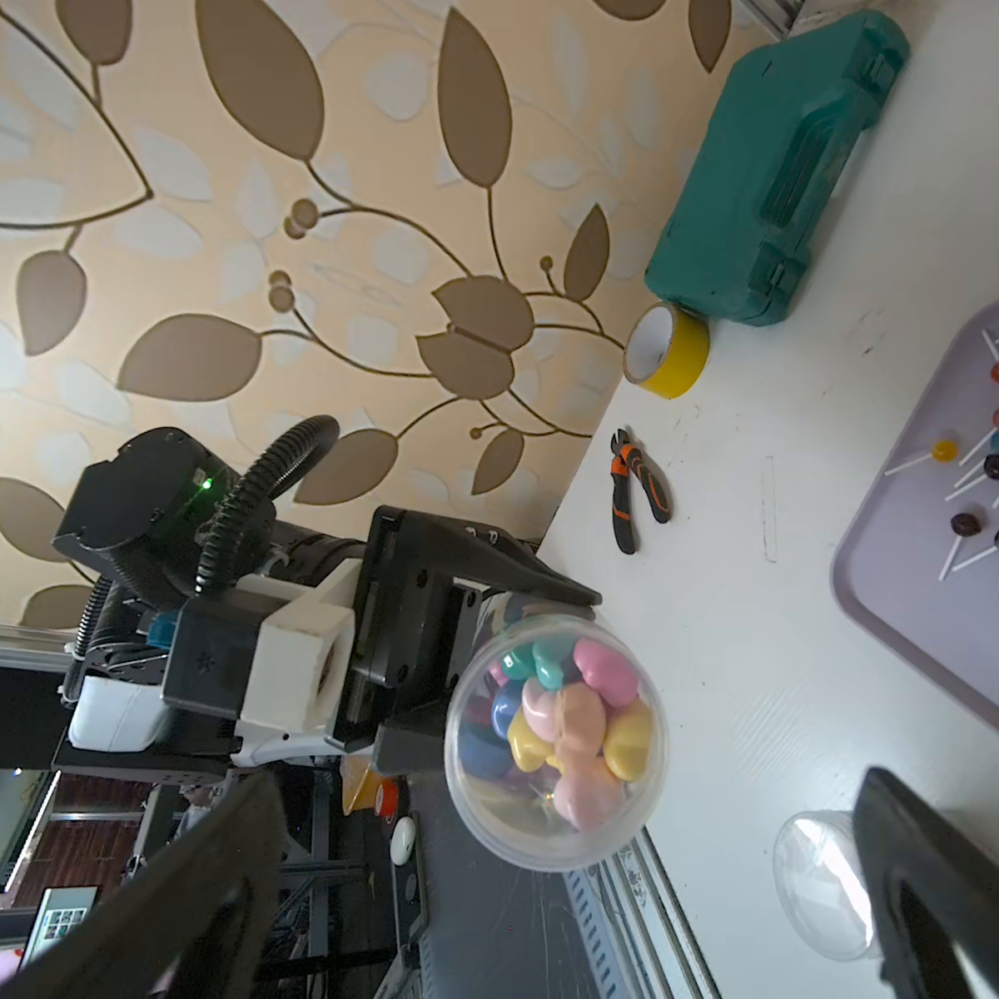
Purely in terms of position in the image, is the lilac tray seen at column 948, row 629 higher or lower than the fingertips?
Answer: The lilac tray seen at column 948, row 629 is higher in the image.
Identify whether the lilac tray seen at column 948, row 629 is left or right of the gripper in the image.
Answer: Right, that's it.
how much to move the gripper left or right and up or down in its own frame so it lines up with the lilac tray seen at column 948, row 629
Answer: Shift 23.5cm right and 13.3cm down.
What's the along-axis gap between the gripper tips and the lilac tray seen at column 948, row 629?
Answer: Approximately 20.5cm.
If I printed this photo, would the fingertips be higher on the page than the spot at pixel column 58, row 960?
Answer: Yes.
